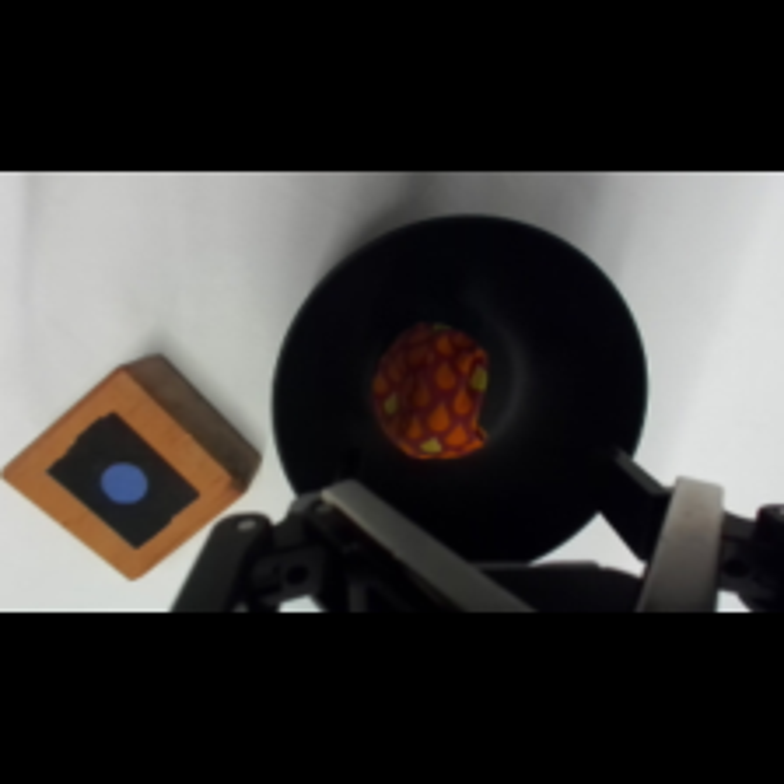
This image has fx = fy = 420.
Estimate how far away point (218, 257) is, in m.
0.228
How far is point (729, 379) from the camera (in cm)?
26.8
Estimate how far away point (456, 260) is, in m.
0.214
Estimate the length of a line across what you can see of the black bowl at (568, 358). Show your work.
Real size ≈ 17.0 cm
Edges: (300, 314), (635, 446)
Apparent size = √((635 - 300)² + (446 - 314)²) = 360 px
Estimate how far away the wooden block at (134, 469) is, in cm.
20.5
